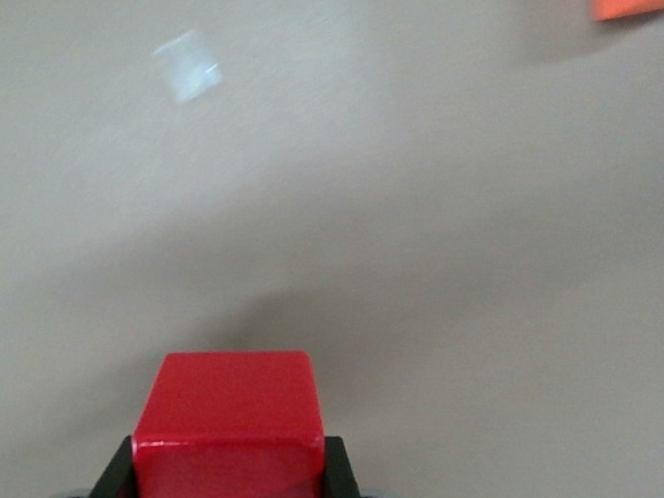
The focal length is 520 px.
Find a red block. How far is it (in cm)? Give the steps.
Location: (229, 438)
Opposite edges: (134, 466), (323, 466)
Size in pixels = 323 − 134 = 189 px
Actual size ≈ 4.9 cm
Distance = focal length × actual size / size in pixels = 520 × 4.9 / 189 = 13.5 cm
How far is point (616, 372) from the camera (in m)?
0.316
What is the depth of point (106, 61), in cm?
26.1
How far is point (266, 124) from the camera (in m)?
0.273
